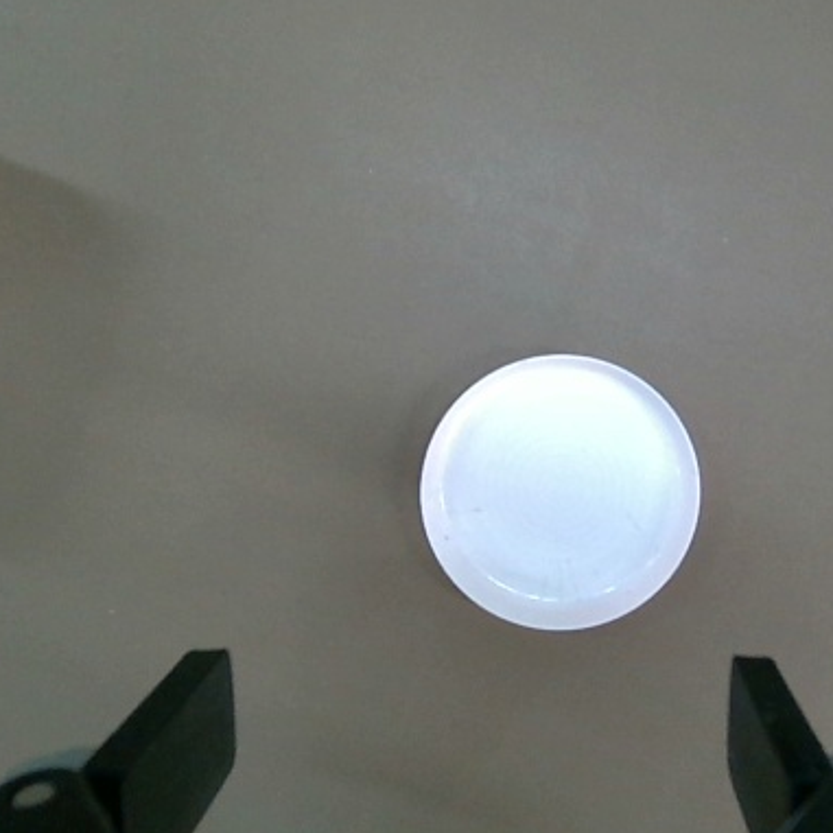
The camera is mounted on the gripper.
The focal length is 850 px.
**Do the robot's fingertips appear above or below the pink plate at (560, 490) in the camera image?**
The robot's fingertips appear below the pink plate at (560, 490) in the camera image.

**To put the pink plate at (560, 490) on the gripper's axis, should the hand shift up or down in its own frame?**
Go down.

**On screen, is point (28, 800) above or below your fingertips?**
In the image, point (28, 800) is below the fingertips.

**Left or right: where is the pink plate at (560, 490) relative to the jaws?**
Looks like right.

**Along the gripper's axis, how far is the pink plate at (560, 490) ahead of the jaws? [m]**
0.401 metres along the approach axis.

